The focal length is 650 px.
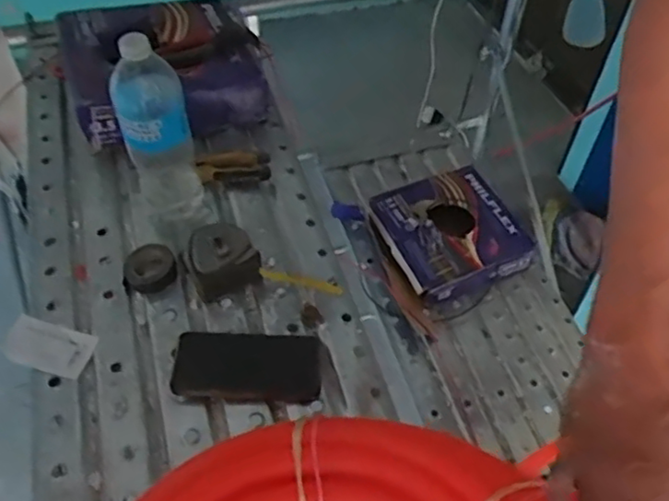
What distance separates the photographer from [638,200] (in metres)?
0.409

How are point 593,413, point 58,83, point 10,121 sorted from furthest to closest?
point 10,121 → point 58,83 → point 593,413

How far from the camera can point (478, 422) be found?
45.84 inches

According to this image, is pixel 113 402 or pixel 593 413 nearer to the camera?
pixel 593 413

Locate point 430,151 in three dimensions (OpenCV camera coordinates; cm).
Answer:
(23.8, -24.5, 159.4)

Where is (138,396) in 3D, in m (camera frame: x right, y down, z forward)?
(-0.212, 0.158, 0.699)

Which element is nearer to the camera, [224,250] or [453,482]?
[453,482]

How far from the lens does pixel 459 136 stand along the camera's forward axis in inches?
65.77

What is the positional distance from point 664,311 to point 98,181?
72.4 centimetres

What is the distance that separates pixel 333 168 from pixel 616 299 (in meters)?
1.103

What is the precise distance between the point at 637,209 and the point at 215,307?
1.643 feet

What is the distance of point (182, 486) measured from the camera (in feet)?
1.533

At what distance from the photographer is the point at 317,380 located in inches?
27.88

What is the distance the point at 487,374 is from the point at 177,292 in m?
0.656

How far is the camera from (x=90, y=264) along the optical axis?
80.8 cm

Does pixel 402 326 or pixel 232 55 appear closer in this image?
pixel 232 55

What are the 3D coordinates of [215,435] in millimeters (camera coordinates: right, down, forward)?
(-125, 193, 676)

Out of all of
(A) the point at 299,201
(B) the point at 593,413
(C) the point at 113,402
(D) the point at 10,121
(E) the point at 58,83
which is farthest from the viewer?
(D) the point at 10,121

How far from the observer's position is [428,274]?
1262mm

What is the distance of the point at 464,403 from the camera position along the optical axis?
1168 mm

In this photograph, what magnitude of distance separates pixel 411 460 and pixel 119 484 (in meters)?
0.326

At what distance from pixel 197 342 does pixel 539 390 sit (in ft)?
2.398

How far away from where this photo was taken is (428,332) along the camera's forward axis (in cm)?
124.4
